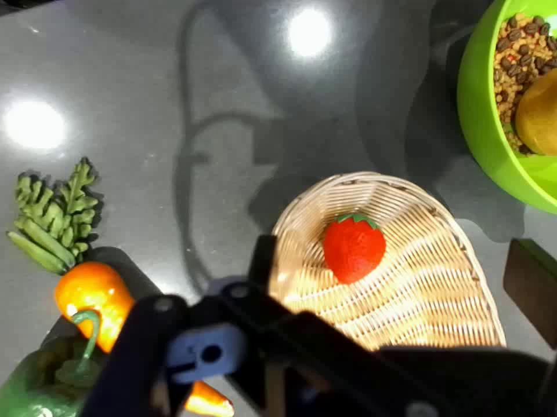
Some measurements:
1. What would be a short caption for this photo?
Toy produce on a grey tabletop
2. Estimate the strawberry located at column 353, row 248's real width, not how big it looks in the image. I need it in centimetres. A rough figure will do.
~5 cm
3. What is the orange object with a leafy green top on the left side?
A carrot, probably a fake one
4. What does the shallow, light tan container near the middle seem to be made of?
It seems to be made of woven wicker.
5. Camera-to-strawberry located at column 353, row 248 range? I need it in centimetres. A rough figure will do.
~29 cm
